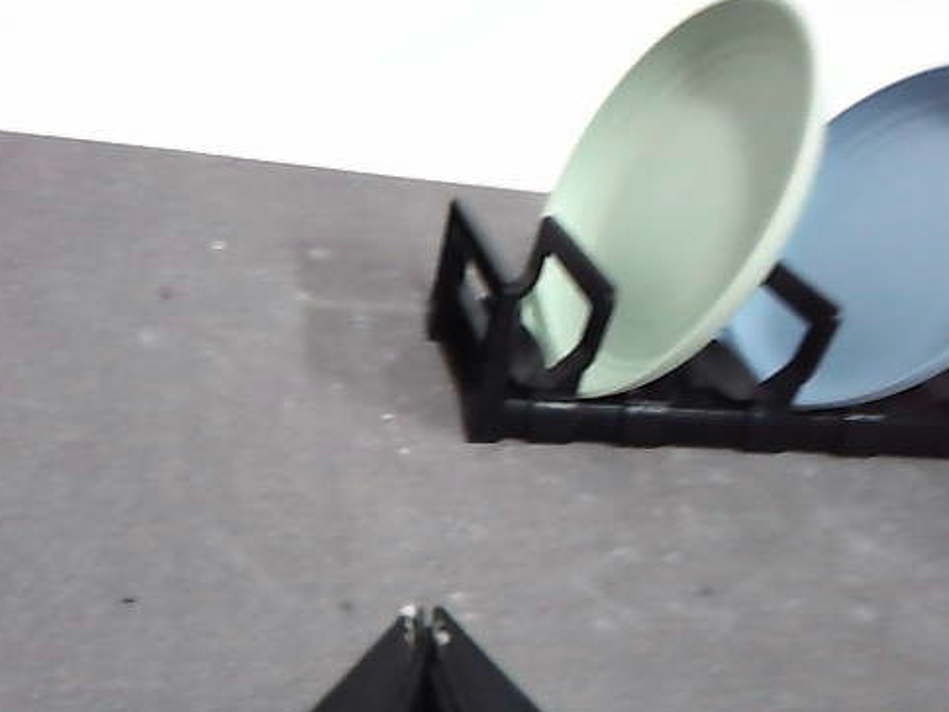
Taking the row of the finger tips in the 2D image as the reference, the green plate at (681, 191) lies above it.
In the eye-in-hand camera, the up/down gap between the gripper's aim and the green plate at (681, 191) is 0.04 m up.
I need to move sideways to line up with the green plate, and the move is 0.13 m to the right.
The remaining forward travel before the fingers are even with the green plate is 0.36 m.
